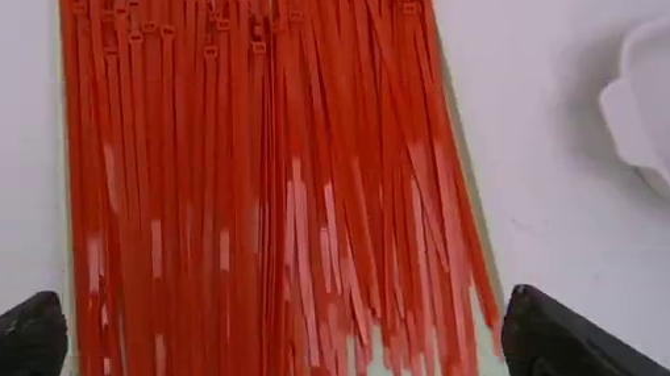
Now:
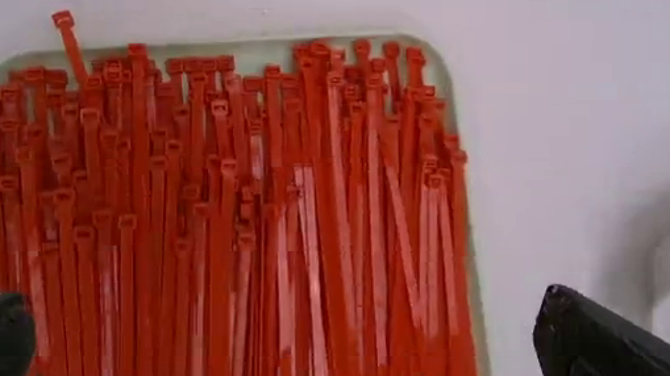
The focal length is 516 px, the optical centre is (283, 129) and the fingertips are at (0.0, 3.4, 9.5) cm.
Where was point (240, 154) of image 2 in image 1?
out of view
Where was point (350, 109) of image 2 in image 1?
out of view
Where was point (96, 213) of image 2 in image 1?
[145, 23]
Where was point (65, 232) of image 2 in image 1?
[121, 37]
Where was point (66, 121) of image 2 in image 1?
out of view
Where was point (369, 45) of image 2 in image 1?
out of view
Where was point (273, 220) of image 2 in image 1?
[279, 34]
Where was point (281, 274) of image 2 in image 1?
[287, 71]
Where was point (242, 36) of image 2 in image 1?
out of view
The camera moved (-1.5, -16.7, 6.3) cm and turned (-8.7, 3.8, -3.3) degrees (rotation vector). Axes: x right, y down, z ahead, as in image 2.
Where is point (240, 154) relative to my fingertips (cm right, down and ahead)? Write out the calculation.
Match in image 1: out of view, so can't triangulate
Depth by eye ≈ 28.0 cm
Right of the camera = (x − centre x) × depth ÷ focal length = (240 − 283) × 28.0 ÷ 516 = -2.3 cm
Down from the camera = (y − centre y) × depth ÷ focal length = (154 − 129) × 28.0 ÷ 516 = 1.4 cm
Offset = (right, down, depth) − fingertips = (-2.3, 1.4, 28.0) − (0.0, 3.4, 9.5) = (-2.3, -2.0, 18.5) cm
Between the fingers? no
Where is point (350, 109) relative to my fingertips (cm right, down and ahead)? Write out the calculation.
Match in image 1: out of view, so can't triangulate
Depth by eye ≈ 28.8 cm
Right of the camera = (x − centre x) × depth ÷ focal length = (350 − 283) × 28.8 ÷ 516 = 3.7 cm
Down from the camera = (y − centre y) × depth ÷ focal length = (109 − 129) × 28.8 ÷ 516 = -1.1 cm
Offset = (right, down, depth) − fingertips = (3.7, -1.1, 28.8) − (0.0, 3.4, 9.5) = (3.7, -4.5, 19.3) cm
Between the fingers? no
